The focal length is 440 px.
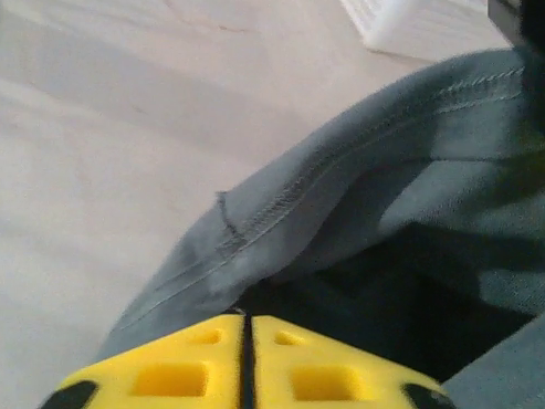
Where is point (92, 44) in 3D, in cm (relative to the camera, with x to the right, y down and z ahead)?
(-13.8, -12.3, 31.8)

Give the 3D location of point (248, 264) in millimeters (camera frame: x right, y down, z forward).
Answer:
(-9, 21, 151)

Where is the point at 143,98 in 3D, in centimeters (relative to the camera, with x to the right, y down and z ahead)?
(-9.6, -7.8, 31.2)

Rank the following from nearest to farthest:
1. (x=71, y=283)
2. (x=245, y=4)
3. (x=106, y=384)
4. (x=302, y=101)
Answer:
(x=106, y=384), (x=71, y=283), (x=302, y=101), (x=245, y=4)

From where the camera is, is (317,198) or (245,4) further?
(245,4)

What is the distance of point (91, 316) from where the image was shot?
215 mm

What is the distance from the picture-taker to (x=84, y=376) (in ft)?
0.22

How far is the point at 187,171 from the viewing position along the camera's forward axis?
294 mm

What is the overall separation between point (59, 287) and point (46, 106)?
0.13 m

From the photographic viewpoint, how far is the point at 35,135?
0.837ft

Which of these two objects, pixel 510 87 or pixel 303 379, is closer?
pixel 303 379

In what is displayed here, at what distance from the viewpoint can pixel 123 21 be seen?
0.35m

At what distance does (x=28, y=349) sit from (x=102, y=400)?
0.543 ft

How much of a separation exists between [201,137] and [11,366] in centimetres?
18.9

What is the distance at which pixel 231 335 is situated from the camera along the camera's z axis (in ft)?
0.27

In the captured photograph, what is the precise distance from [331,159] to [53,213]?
17.3 centimetres

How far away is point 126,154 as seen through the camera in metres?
0.28

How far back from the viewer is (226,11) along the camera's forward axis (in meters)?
0.43

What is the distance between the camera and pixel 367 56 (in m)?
0.51

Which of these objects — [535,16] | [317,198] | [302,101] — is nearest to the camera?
[535,16]

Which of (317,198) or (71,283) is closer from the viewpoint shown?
(317,198)

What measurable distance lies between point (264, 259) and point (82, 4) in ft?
1.00

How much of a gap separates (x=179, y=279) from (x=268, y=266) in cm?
3.4
